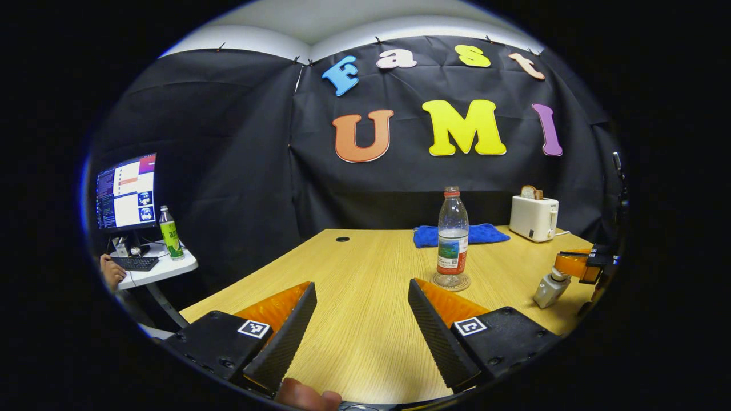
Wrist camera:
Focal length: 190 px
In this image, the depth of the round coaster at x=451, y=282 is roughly 29.9 cm.
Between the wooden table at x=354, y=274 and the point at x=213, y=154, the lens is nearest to the wooden table at x=354, y=274.
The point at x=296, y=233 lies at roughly 87.7 cm from the camera.
